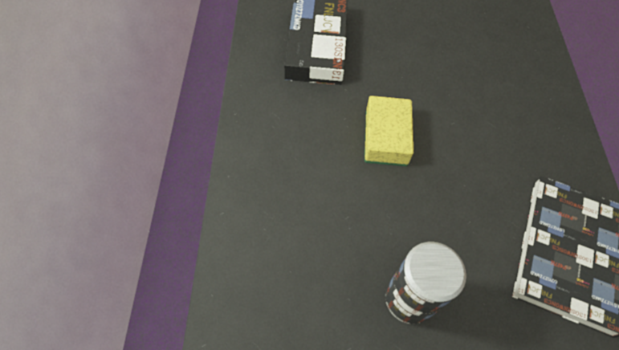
### Check whether the can near [425, 282] lies at a greater depth than the book near [575, 257].
no

### What's the distance from my viewpoint to the box near [316, 40]? Tell me briefly.
It's about 29.6 inches away.

### Which is the far one, the sponge near [388, 132] or the point at [442, 265]? Tell me briefly.
The sponge near [388, 132] is the more distant one.

### Estimate the real-world distance between the can near [425, 282] and the sponge near [388, 132]. Tell me briefly.
Around 10.5 inches, point to point.

### Of the point at [379, 159] and the point at [614, 151], which is a longer way from the camera? Tell me briefly.
Probably the point at [614, 151].

### What is the true 3D distance from the book near [575, 257] to the box near [316, 40]? Tell me briefly.
That's roughly 20.3 inches.

